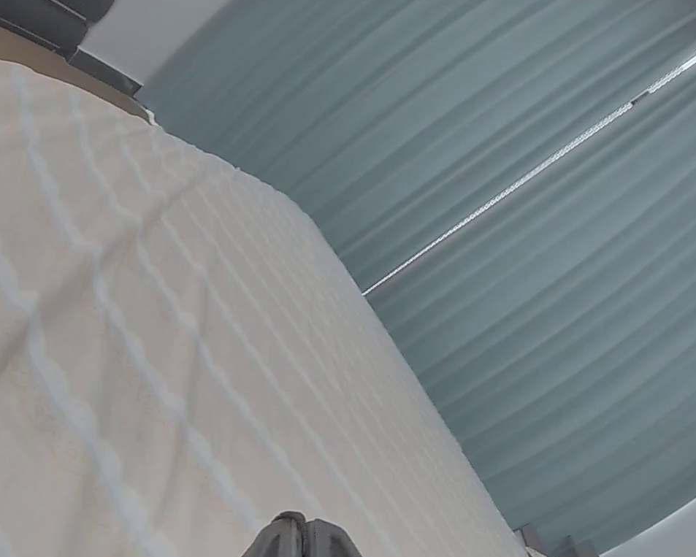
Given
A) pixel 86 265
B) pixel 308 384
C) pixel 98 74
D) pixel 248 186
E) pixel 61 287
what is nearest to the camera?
pixel 61 287

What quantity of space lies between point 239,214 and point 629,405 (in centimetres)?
172.7

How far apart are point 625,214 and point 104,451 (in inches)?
71.18

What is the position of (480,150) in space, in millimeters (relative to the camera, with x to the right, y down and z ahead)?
(540, -529, 1510)

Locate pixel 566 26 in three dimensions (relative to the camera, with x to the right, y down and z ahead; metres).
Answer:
(0.952, -1.102, 1.395)

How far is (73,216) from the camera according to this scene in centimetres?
26.8

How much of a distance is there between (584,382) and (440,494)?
1.128 meters

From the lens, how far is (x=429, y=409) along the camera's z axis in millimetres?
1070

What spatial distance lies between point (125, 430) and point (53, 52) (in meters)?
2.079

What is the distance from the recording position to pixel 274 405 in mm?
361

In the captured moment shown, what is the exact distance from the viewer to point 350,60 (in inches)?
63.16

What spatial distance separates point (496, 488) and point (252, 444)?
1.633 m

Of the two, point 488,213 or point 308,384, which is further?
point 488,213

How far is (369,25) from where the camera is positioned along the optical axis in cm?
157.1

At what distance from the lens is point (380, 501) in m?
0.426

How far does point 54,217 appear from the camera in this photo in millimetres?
248

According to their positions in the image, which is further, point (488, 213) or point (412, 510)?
point (488, 213)

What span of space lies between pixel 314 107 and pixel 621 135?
4.321 ft

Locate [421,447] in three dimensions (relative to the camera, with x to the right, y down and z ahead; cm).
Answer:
(16.0, 35.0, 74.6)

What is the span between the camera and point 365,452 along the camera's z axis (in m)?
0.481

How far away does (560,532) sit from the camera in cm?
145.8

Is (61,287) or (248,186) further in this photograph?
(248,186)

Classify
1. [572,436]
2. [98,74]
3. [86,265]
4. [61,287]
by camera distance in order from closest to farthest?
[61,287], [86,265], [572,436], [98,74]
